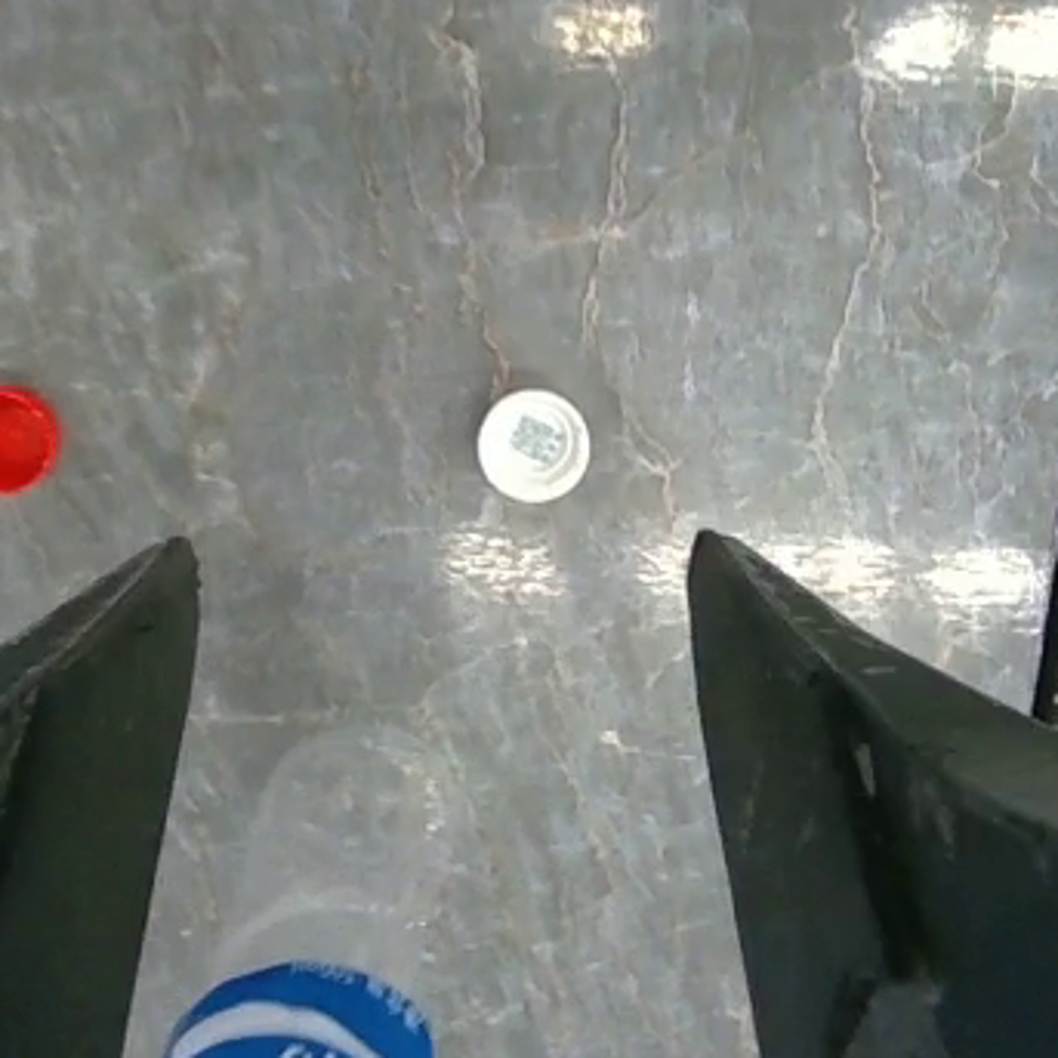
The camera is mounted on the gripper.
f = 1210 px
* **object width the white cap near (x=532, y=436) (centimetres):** 3
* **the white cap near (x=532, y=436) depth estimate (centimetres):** 35
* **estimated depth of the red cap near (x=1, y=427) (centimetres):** 35
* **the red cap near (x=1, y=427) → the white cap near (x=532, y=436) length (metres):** 0.15
